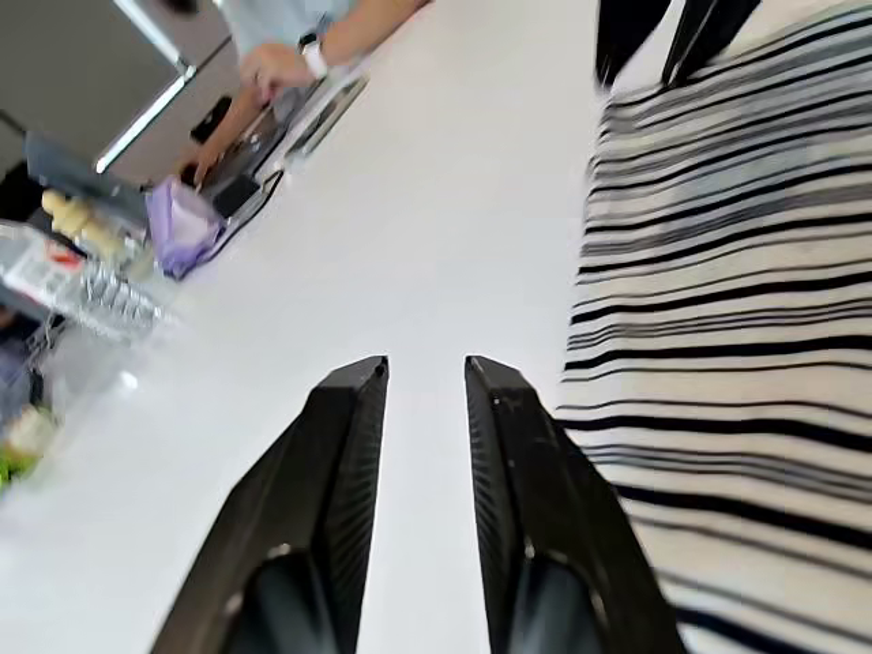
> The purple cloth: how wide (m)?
0.112
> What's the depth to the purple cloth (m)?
0.605
